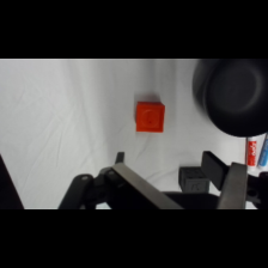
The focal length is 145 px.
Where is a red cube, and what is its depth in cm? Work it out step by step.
Pixel: (150, 116)
Edge pixels: (135, 117), (163, 117)
Apparent size = 163 - 135 = 28 px
Physical size ≈ 5.6 cm
Distance from the camera = focal length × physical size / apparent size = 145 × 5.6 / 28 = 29.0 cm
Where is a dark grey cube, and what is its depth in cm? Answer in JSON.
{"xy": [193, 178], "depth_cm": 33.9}
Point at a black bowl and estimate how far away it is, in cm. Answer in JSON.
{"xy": [235, 96], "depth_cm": 31.8}
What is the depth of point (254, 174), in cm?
37.5
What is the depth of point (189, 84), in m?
0.316
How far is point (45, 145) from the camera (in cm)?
37.0
